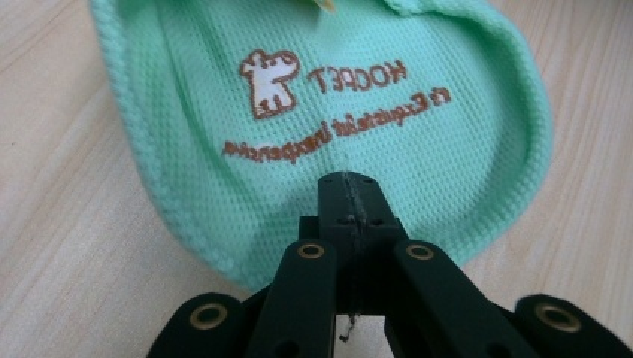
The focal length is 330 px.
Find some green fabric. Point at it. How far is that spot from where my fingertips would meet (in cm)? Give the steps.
Where the fingertips would meet: at (344, 200), depth ≈ 11.4 cm
Green fabric: at (381, 57), depth ≈ 11.3 cm
Forward = object depth - fingertip depth = 11.3 - 11.4 = -0.1 cm
Right of the fingertips ≈ 1.3 cm
Down from the fingertips ≈ -5.0 cm
Distance = sqrt(forward^2 + right^2 + down^2) = sqrt((-0.1)^2 + 1.3^2 + (-5.0)^2) = 5.2 cm
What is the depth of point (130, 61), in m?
0.093
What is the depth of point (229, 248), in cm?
8.9
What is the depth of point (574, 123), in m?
0.142
